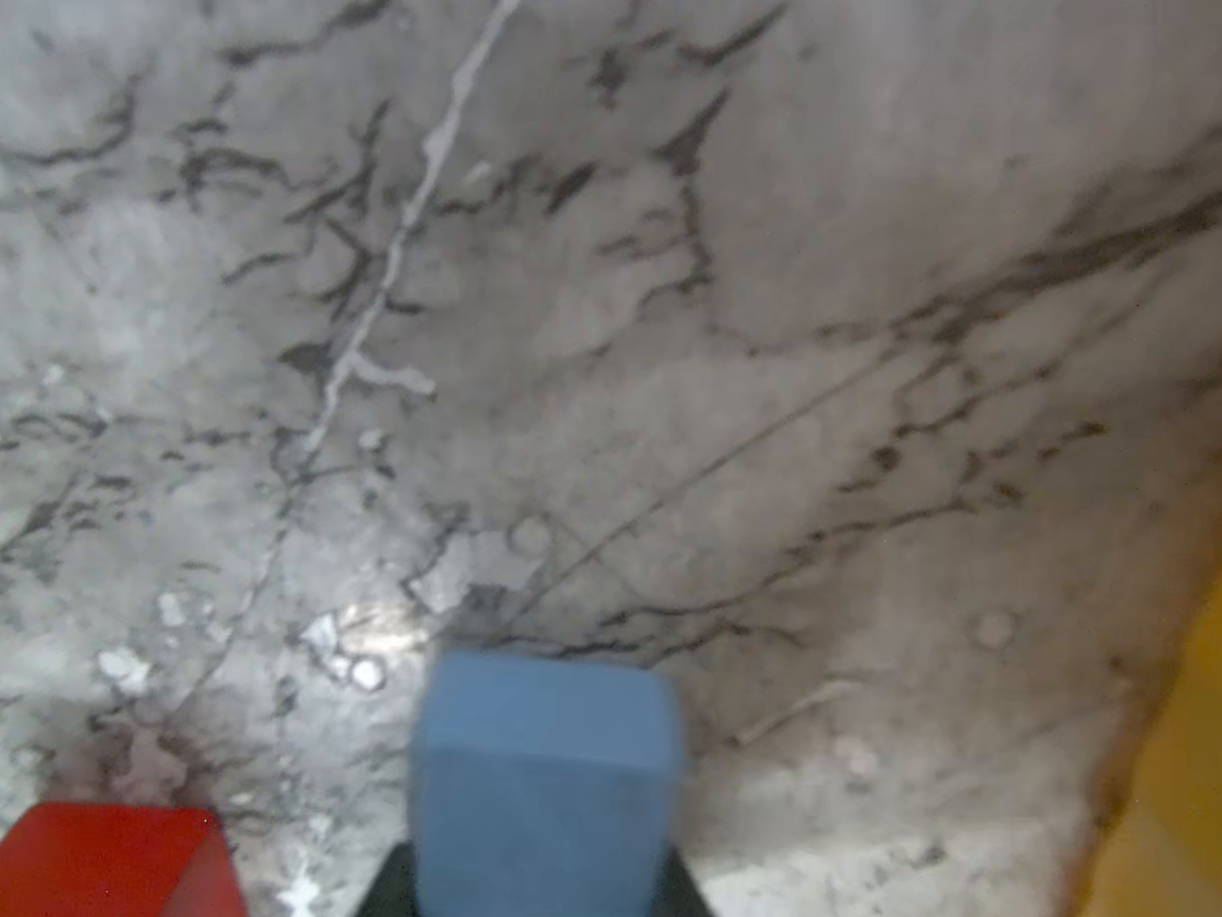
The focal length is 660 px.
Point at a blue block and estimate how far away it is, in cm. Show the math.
Position in the image: (546, 748)
Opposite edges: (416, 864), (656, 885)
Size in pixels = sqrt((656 - 416)^2 + (885 - 864)^2) = 241 px
True size ≈ 2.8 cm
Depth = focal length * true size / size in pixels = 660 * 2.8 / 241 = 7.7 cm
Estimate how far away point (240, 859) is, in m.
0.103
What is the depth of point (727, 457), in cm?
7.0
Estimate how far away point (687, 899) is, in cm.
8.0
